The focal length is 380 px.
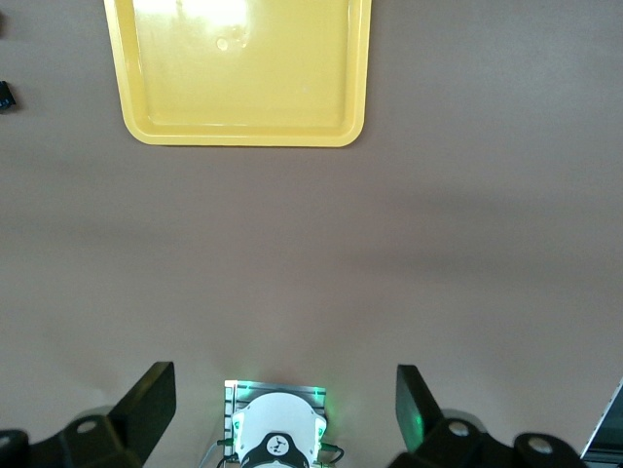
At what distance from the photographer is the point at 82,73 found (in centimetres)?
52.1

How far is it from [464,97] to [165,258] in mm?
528

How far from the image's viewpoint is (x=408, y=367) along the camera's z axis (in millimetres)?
144

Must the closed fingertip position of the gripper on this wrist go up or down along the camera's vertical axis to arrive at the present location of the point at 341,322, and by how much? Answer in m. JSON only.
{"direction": "down", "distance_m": 0.096}

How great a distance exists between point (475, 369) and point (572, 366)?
0.188 meters

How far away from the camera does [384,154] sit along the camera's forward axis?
1.855 ft

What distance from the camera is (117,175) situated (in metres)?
0.575

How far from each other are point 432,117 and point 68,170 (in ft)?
1.815

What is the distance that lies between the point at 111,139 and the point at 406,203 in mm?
457

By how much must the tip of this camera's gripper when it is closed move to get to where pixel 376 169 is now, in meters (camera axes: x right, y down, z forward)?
(0.105, -0.161, 0.410)

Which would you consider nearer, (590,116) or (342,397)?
(590,116)

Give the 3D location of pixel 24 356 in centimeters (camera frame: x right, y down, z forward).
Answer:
(-54.3, 22.7, 70.1)

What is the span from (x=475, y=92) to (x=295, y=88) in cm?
25.6

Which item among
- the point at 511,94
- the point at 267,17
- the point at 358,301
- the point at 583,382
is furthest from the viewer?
the point at 583,382

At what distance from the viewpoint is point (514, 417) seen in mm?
766

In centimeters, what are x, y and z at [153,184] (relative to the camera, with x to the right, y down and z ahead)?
(-24.8, -7.8, 58.0)

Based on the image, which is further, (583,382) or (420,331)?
(583,382)

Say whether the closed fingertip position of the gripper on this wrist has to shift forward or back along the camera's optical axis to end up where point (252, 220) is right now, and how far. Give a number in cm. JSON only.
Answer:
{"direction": "forward", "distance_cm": 44.0}

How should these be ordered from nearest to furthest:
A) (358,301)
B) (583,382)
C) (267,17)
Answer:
(267,17), (358,301), (583,382)

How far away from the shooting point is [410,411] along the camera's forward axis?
12.7cm

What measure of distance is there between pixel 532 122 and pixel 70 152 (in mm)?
690

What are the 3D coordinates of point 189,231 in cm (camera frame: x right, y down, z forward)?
(-20.2, -0.6, 61.0)

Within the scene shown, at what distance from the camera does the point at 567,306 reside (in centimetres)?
66.7

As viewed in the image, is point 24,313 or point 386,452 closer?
point 24,313

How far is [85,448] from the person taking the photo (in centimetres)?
9.6

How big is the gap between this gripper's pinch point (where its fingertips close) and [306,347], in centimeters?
55.4

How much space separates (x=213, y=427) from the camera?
0.771 meters
